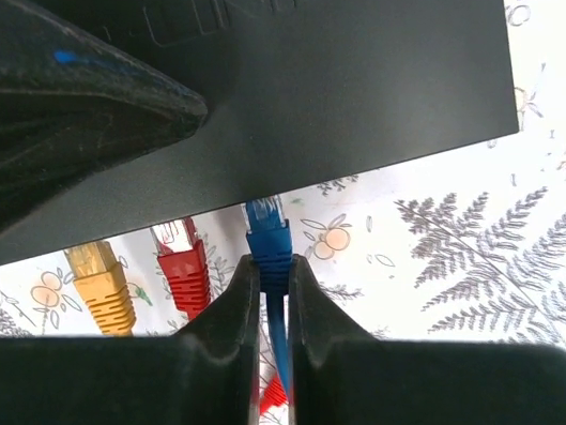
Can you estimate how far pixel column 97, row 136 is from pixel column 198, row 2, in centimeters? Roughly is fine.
5 cm
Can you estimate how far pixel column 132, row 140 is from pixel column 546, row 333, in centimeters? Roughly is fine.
19 cm
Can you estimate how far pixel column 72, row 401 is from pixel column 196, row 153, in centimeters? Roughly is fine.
9 cm
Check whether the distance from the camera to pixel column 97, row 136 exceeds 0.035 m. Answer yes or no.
yes
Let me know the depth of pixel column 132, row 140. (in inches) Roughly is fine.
3 in
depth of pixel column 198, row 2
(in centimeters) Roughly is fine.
10 cm
